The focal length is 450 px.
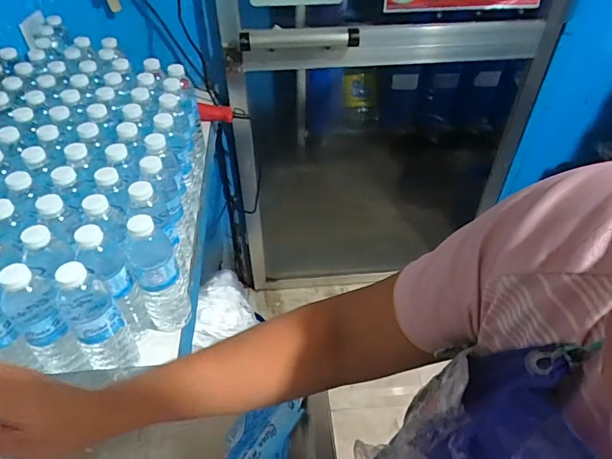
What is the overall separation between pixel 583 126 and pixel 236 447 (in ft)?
4.678

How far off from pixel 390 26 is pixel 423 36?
102mm

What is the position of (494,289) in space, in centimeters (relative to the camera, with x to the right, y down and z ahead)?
(12.0, 3.9, 28.9)

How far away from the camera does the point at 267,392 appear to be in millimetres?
411

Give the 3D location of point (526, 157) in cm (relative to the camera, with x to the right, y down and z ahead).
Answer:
(71.5, -23.3, 146.3)

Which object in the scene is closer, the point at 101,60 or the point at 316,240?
the point at 101,60

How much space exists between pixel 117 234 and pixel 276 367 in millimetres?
340

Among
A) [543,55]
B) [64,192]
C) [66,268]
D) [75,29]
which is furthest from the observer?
[543,55]

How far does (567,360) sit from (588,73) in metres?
1.354

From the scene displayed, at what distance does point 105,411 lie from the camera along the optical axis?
1.192 feet

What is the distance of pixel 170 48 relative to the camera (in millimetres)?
1170

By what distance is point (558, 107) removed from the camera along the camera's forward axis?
4.440 ft

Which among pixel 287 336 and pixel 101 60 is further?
pixel 101 60

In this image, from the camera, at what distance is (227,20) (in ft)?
3.569

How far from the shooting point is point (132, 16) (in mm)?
1113

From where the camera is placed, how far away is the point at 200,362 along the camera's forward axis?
1.297ft

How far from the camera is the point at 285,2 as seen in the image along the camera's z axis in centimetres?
113.1

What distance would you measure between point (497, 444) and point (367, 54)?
111.1cm

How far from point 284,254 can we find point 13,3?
1.290 meters

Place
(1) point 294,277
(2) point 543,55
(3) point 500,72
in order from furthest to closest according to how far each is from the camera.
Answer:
(3) point 500,72 → (1) point 294,277 → (2) point 543,55

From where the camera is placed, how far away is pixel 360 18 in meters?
2.314

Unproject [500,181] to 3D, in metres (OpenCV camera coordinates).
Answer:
(0.666, -0.163, 1.542)

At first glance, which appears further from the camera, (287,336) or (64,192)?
(64,192)
